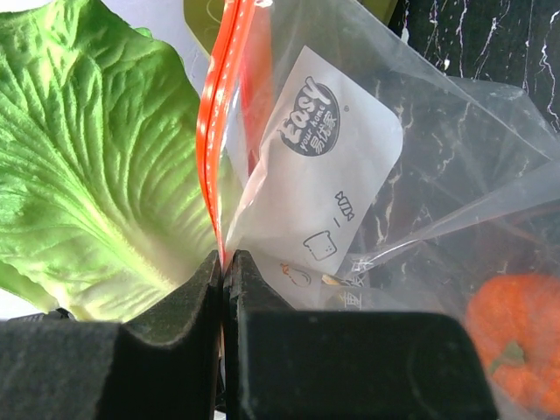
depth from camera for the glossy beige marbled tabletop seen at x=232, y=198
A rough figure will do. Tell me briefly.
No glossy beige marbled tabletop in view, so I can't say.
